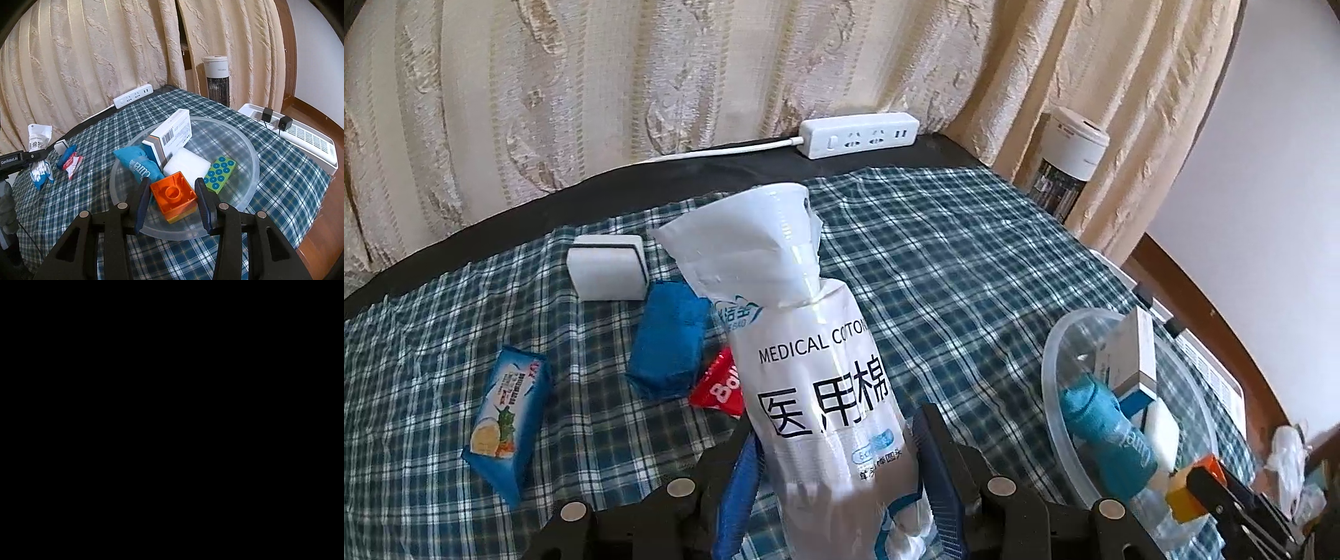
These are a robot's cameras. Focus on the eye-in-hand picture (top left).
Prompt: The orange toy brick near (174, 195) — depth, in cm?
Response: 11.4

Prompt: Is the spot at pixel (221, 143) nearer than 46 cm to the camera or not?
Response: yes

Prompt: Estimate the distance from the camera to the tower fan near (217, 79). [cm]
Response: 54.0

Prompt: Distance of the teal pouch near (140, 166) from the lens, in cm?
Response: 17.5

